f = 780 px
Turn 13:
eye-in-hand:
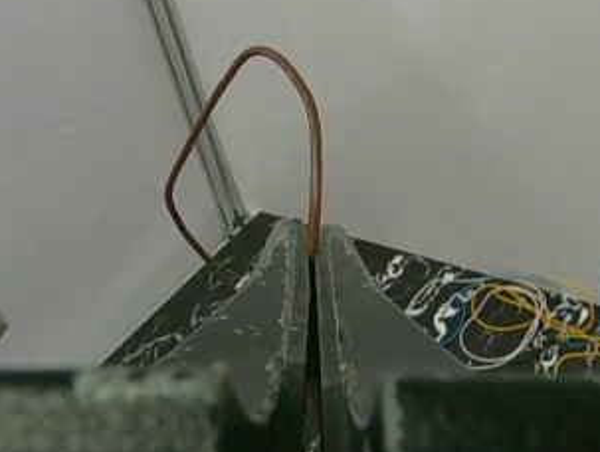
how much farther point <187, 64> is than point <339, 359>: 1.009 m
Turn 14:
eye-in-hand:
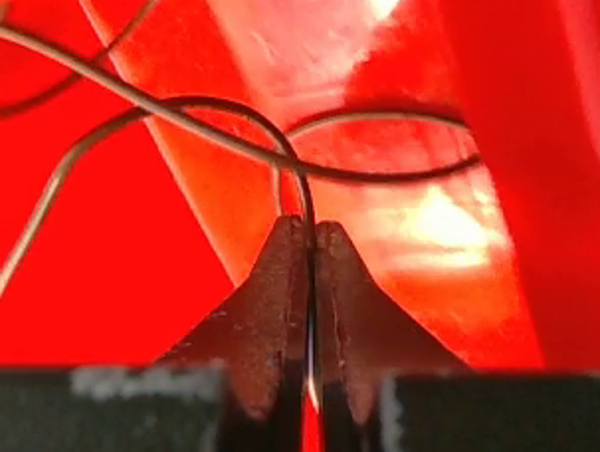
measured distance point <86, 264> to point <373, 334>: 0.089 m
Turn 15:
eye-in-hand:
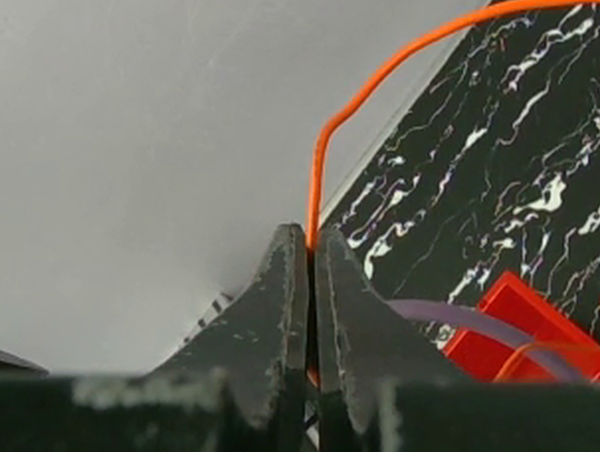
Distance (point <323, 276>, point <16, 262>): 0.812 m
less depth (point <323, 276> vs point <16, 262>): Point <323, 276>
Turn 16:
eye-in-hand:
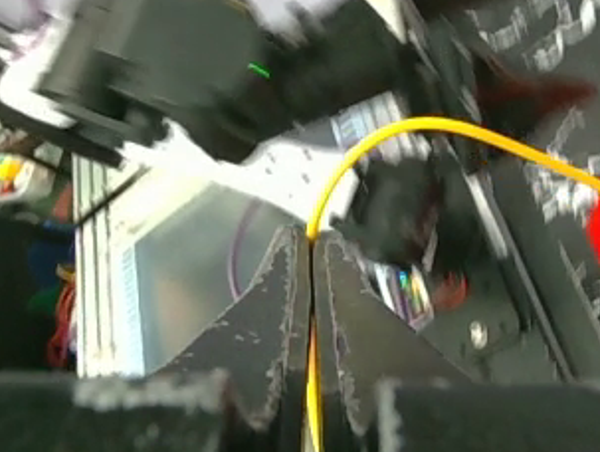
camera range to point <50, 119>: 0.579 m
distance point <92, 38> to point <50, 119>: 0.207 m
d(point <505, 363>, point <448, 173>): 0.159 m
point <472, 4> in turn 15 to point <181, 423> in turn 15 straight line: 0.947 m
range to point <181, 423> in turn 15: 0.036 m
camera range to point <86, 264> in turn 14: 0.164 m
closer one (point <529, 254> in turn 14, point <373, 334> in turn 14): Point <529, 254> in turn 14
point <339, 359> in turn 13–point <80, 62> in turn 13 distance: 0.972 m
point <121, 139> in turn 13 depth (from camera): 1.068 m
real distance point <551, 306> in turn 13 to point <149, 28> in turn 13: 0.640 m
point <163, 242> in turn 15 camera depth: 0.936 m
